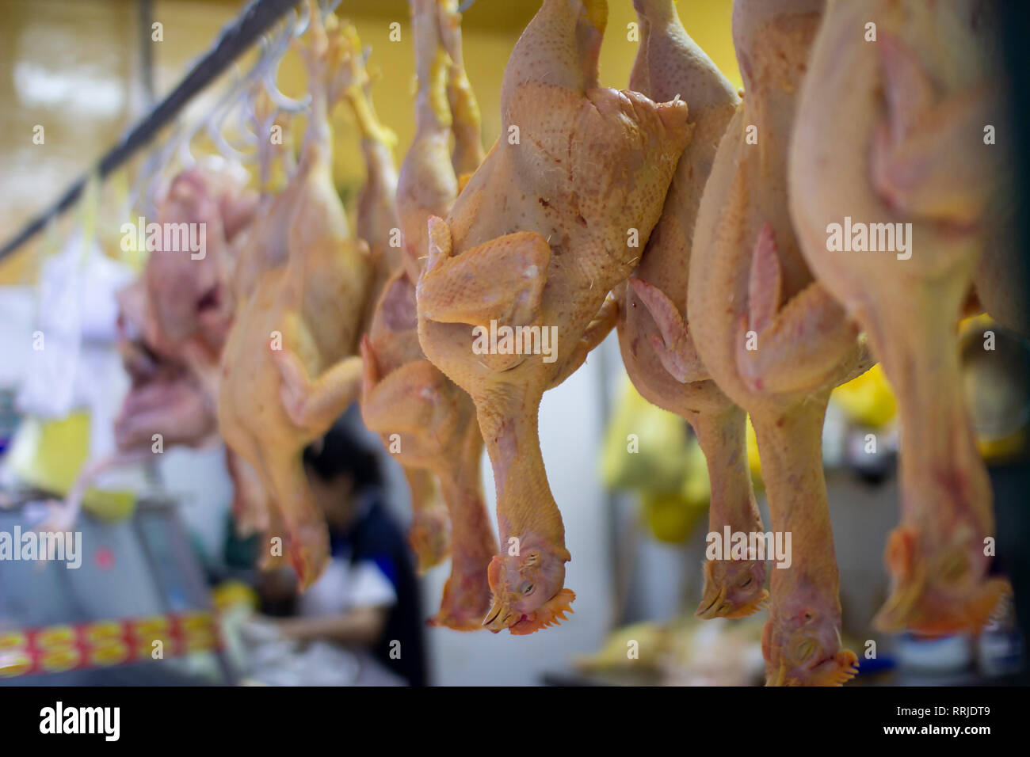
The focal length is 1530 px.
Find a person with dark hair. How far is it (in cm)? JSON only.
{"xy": [360, 564], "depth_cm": 471.2}
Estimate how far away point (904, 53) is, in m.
1.626
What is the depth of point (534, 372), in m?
2.012
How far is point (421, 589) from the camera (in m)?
4.655
